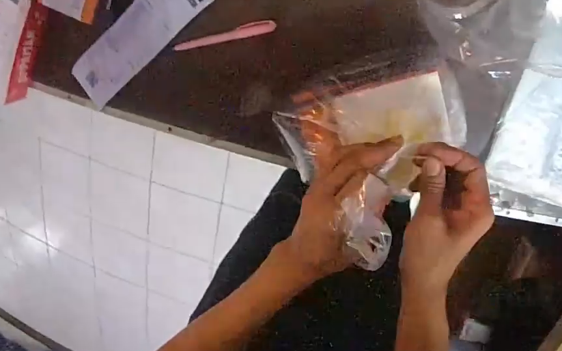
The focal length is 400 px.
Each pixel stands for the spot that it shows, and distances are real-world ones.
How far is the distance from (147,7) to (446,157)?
0.42 m

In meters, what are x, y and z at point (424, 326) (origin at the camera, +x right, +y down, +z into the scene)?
(0.132, 0.151, 0.350)

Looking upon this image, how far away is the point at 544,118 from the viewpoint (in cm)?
46.7

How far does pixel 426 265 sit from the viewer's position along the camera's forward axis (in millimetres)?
328

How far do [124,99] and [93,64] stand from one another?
0.07 metres

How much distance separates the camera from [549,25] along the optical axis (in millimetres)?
415

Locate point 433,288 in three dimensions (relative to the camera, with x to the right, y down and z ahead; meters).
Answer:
(0.134, 0.107, 0.334)

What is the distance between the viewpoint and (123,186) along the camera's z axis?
1603 millimetres

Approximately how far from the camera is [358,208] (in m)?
0.31

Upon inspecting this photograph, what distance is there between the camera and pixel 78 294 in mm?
2056

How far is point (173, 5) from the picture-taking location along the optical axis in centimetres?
48.2

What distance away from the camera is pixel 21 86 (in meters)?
0.53

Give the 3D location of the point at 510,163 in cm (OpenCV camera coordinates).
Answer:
(31.8, -0.6, 49.3)

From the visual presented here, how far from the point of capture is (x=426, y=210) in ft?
1.07
